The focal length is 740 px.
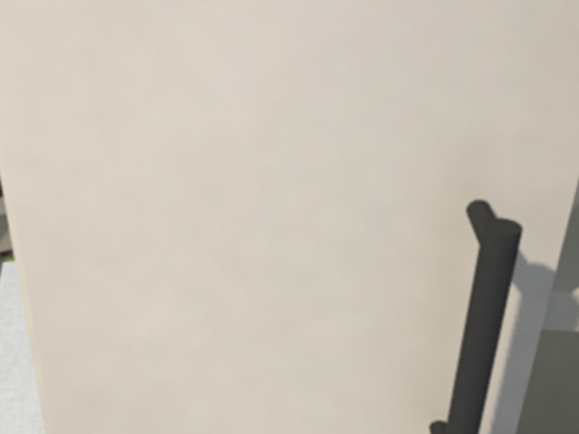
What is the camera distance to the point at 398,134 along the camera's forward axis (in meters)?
0.261

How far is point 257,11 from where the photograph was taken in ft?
0.791

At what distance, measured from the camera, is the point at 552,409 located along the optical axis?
2.039 feet

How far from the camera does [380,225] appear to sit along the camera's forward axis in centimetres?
27.7

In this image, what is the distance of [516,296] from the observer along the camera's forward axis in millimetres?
290

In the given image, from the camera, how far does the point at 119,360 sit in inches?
12.23

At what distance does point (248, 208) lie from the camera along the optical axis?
275 mm

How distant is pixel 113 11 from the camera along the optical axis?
0.789 ft

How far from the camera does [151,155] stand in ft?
0.869
